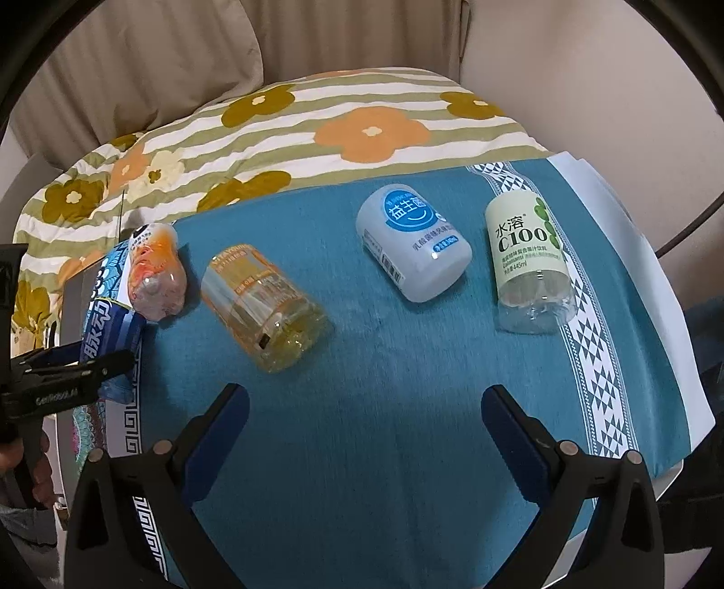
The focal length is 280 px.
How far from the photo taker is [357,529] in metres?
0.151

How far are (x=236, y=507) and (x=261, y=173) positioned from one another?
64.6cm

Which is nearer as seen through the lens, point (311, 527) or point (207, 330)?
point (311, 527)

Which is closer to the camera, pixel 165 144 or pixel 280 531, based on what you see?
pixel 280 531

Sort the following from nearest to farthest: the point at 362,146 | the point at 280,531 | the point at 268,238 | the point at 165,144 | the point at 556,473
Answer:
the point at 556,473, the point at 280,531, the point at 268,238, the point at 362,146, the point at 165,144

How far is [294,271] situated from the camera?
0.237 m

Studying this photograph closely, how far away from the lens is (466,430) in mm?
178

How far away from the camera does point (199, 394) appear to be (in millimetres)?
193

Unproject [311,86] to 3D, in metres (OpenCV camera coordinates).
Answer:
(-0.178, -0.766, 0.719)

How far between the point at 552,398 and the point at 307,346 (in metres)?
0.203

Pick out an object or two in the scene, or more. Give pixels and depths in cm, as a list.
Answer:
- flowered striped blanket [362, 132]: 61.6 cm

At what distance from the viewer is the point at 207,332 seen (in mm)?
216

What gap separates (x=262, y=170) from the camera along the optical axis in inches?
22.75

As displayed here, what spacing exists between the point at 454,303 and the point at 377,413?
0.106m

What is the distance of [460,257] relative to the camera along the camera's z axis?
0.587ft

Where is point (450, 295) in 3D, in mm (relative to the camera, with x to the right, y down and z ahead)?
(71, -12, 221)

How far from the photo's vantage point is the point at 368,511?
0.157 m

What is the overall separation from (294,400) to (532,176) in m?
0.379
